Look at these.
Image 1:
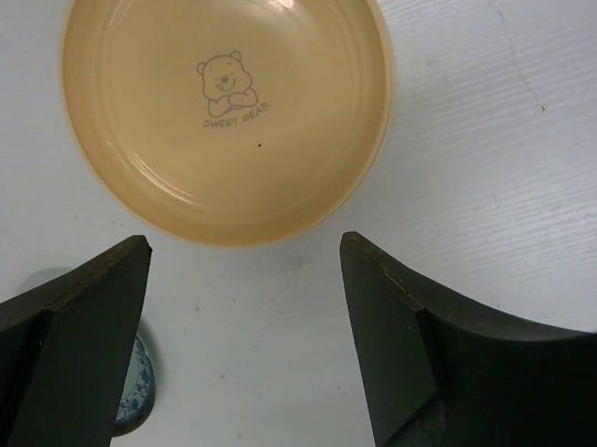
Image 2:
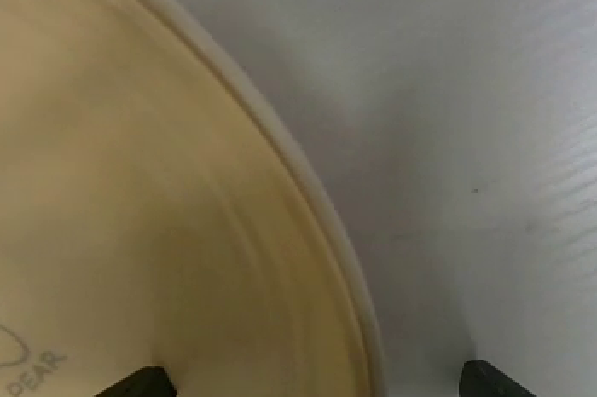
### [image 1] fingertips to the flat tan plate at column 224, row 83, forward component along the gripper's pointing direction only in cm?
The axial distance from the jaws to the flat tan plate at column 224, row 83 is 14.4 centimetres.

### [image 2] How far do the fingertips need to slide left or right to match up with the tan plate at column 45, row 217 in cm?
The left-right offset of the tan plate at column 45, row 217 with respect to the end effector is 5.2 centimetres left.

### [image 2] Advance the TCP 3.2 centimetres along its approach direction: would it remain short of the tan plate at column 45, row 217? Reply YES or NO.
NO.

